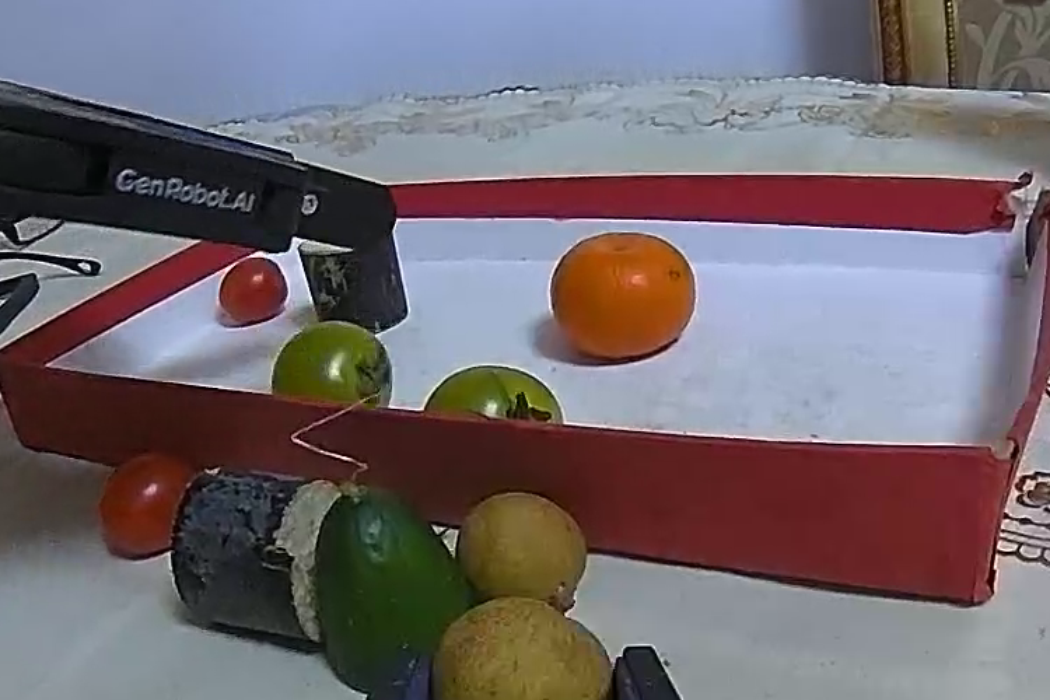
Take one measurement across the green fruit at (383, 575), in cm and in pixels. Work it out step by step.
Physical size ≈ 2.8 cm
Edges: (319, 617), (440, 538)
Apparent size = √((440 - 319)² + (617 - 538)²) = 145 px
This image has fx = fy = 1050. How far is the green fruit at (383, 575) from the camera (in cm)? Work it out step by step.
Distance = focal length · physical size / apparent size = 1050 · 2.8 / 145 = 20.3 cm
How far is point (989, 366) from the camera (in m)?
0.28
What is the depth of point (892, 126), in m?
0.56
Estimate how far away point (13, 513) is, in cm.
29.5
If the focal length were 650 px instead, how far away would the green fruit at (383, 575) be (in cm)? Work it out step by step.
Distance = focal length · physical size / apparent size = 650 · 2.8 / 145 = 12.6 cm
